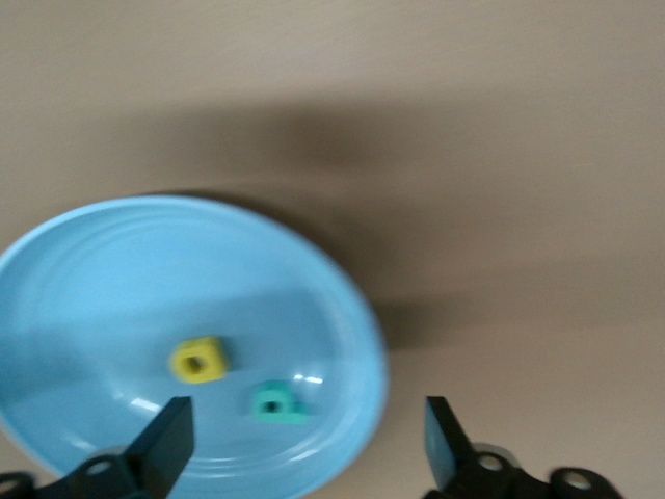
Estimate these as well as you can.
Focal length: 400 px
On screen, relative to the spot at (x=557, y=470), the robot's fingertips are higher.
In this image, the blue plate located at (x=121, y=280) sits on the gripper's left.
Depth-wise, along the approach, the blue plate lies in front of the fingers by 3.9 centimeters.
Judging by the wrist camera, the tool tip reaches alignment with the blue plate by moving up.
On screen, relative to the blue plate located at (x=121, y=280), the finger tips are lower.
